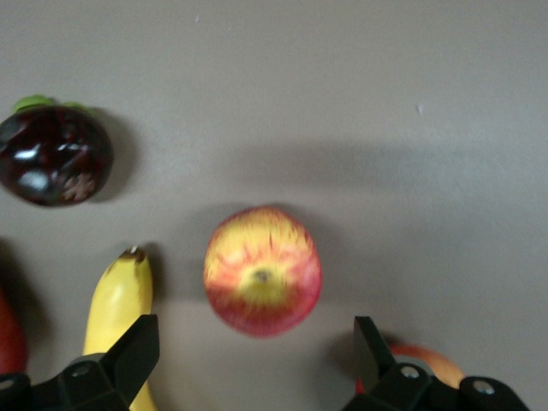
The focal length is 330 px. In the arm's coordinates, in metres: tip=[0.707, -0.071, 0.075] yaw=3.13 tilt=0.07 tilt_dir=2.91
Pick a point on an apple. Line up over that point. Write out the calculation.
Apple: pixel (263, 281)
Spot straight below the gripper: (255, 320)
Offset right in the image ≈ 0.004 m
Offset up in the image ≈ 0.021 m
Image right, in the arm's axes = (cos(yaw), sin(yaw)) = (cos(3.13), sin(3.13)) = (-1.000, 0.012)
Image up, in the arm's axes = (-sin(yaw), cos(yaw)) = (-0.012, -1.000)
Move = offset right · image right + offset up · image up = 0.004 · (-1.000, 0.012) + 0.021 · (-0.012, -1.000) = (-0.004, -0.021) m
Target = tip + move = (0.707, -0.071) + (-0.004, -0.021) = (0.703, -0.092) m
Distance to move = √((-0.004)² + (-0.021)²) = 0.021 m
Lined up to begin with (within 0.02 m)? 0.021 ≥ 0.02, so no
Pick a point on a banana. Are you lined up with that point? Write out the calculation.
Banana: pixel (118, 302)
Spot straight below the gripper: (255, 320)
Offset right in the image ≈ -0.085 m
Offset up in the image ≈ 0.001 m
Image right, in the arm's axes = (cos(yaw), sin(yaw)) = (cos(3.13), sin(3.13)) = (-1.000, 0.012)
Image up, in the arm's axes = (-sin(yaw), cos(yaw)) = (-0.012, -1.000)
Move = offset right · image right + offset up · image up = -0.085 · (-1.000, 0.012) + 0.001 · (-0.012, -1.000) = (0.085, -0.002) m
Target = tip + move = (0.707, -0.071) + (0.085, -0.002) = (0.792, -0.073) m
Distance to move = √(0.085² + (-0.002)²) = 0.085 m
Lined up (within 0.02 m)? 0.085 ≥ 0.02, so no
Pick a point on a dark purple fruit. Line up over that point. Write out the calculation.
Dark purple fruit: pixel (52, 155)
Spot straight below the gripper: (255, 320)
Offset right in the image ≈ -0.107 m
Offset up in the image ≈ 0.091 m
Image right, in the arm's axes = (cos(yaw), sin(yaw)) = (cos(3.13), sin(3.13)) = (-1.000, 0.012)
Image up, in the arm's axes = (-sin(yaw), cos(yaw)) = (-0.012, -1.000)
Move = offset right · image right + offset up · image up = -0.107 · (-1.000, 0.012) + 0.091 · (-0.012, -1.000) = (0.106, -0.092) m
Target = tip + move = (0.707, -0.071) + (0.106, -0.092) = (0.813, -0.163) m
Distance to move = √(0.106² + (-0.092)²) = 0.140 m
Lined up to begin with (within 0.02 m)? 0.140 ≥ 0.02, so no
